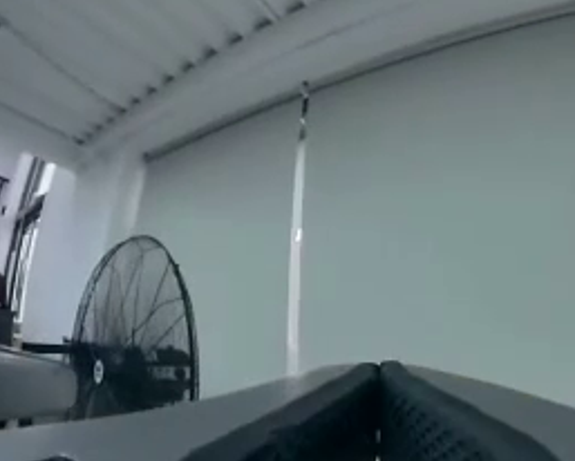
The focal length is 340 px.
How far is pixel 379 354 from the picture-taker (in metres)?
1.433

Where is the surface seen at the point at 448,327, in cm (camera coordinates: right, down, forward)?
(64.1, 41.7, 127.5)

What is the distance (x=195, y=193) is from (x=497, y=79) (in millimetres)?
2139

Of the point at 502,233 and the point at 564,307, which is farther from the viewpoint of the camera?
the point at 502,233

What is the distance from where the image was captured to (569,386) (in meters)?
0.933

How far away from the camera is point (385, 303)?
1469 millimetres

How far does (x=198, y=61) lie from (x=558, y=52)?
7.921ft

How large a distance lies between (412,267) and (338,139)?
84.8cm

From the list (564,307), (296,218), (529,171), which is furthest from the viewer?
(296,218)

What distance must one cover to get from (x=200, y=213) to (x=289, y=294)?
1.010 metres

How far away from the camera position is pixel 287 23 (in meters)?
1.948

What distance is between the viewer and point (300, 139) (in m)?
2.037

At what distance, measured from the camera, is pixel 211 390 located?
202.1 centimetres

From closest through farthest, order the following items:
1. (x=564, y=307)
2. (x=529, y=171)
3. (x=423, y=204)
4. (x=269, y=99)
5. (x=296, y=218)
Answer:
1. (x=564, y=307)
2. (x=529, y=171)
3. (x=423, y=204)
4. (x=296, y=218)
5. (x=269, y=99)

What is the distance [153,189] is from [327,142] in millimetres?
1787

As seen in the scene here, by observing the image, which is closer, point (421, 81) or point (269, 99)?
point (421, 81)

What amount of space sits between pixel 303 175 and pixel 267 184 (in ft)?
0.882

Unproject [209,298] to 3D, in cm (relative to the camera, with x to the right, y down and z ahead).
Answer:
(-49.8, 42.9, 219.8)

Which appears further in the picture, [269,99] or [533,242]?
[269,99]

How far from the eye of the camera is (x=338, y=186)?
5.831 ft

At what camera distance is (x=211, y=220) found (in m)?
2.364

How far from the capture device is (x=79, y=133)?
138.35 inches

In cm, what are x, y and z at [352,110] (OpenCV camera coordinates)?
(35.5, -68.8, 185.2)
